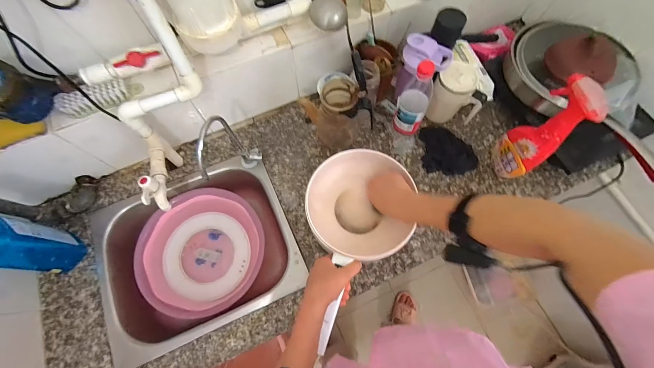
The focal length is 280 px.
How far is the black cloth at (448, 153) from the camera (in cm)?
71.9
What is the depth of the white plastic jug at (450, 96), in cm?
69.9
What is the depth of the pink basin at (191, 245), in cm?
71.9
